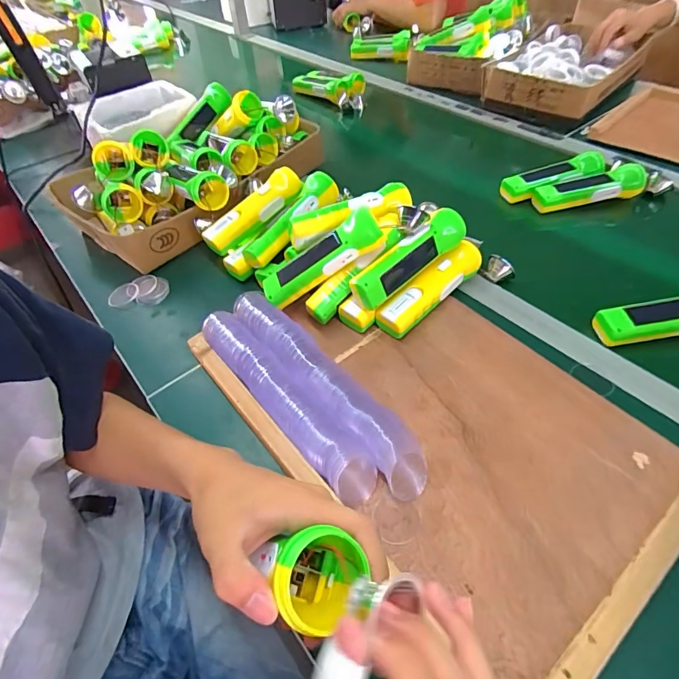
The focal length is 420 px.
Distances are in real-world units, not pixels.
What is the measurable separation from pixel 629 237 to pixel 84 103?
1058 mm

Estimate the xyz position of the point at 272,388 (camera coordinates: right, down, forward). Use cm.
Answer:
(-7.0, 5.1, 43.8)

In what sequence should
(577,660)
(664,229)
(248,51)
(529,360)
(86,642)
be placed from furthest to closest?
(248,51), (664,229), (529,360), (86,642), (577,660)

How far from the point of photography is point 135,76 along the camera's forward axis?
855 mm

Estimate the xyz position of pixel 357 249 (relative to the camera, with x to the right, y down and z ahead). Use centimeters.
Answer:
(2.1, -10.5, 48.9)

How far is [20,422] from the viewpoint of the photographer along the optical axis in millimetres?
291

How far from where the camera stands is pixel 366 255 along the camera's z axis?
507mm

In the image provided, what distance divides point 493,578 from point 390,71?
4.061 ft

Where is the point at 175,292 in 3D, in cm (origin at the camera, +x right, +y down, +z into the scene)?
(-23.7, -6.7, 60.5)

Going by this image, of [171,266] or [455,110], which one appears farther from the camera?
[455,110]

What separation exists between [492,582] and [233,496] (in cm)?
22.7

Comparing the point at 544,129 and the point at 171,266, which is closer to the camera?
the point at 171,266

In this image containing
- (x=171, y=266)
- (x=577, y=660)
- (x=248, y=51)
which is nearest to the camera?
(x=577, y=660)

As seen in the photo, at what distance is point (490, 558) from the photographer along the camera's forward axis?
1.153 ft

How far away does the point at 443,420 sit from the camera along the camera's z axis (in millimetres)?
436

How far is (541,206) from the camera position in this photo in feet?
2.207

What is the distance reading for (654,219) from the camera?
2.296 ft

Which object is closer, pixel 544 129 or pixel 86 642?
pixel 86 642

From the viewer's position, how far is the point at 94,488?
467 millimetres

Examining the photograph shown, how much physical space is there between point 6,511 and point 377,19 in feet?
5.163

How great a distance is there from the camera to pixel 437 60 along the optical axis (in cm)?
96.2

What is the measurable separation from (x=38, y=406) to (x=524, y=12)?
1.303 metres

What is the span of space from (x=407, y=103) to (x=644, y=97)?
518mm
